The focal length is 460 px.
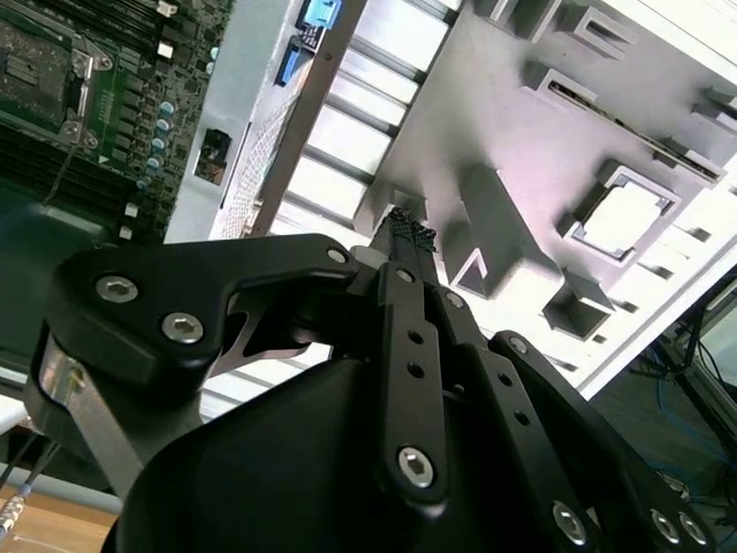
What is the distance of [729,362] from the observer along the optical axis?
1321 mm

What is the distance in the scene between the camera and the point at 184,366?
0.224ft

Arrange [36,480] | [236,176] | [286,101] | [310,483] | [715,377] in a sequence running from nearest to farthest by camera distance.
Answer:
[310,483], [236,176], [286,101], [36,480], [715,377]

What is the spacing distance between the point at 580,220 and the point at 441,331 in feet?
0.881

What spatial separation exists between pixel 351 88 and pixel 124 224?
0.620 feet

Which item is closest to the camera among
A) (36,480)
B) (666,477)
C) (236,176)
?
(236,176)

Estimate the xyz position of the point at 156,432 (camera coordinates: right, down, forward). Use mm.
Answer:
(-32, 24, 68)

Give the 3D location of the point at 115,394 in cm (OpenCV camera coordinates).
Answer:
(-3.9, 1.9, 7.0)

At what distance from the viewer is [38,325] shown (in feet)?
0.822

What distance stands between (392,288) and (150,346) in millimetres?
58

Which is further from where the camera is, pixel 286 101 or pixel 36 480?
pixel 36 480

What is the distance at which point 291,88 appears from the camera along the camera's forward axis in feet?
0.777

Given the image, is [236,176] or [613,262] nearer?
[236,176]

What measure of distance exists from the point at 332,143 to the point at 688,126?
0.799 ft

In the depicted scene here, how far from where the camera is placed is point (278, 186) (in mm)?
327

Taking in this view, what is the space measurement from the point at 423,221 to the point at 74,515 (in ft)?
3.065

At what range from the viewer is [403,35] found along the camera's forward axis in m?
0.289

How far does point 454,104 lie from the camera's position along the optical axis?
0.306 m

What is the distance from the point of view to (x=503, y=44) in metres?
0.286

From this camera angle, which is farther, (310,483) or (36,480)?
(36,480)

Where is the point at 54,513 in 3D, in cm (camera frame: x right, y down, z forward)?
(-57.9, 44.4, 83.8)

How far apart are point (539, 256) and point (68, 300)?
19.7 centimetres

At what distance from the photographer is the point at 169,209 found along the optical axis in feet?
1.101
